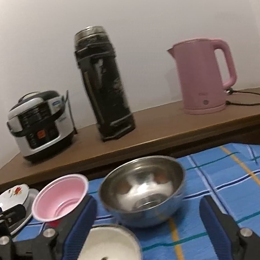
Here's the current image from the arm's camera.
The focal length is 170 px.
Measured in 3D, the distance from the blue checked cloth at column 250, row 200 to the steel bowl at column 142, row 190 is 17.1 cm.
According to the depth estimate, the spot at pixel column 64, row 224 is 7.2 cm from the camera.
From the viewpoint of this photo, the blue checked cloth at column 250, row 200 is 18.9 cm away.
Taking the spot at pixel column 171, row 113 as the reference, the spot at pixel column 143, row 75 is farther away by 16.4 cm.
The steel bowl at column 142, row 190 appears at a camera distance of 25.9 cm.
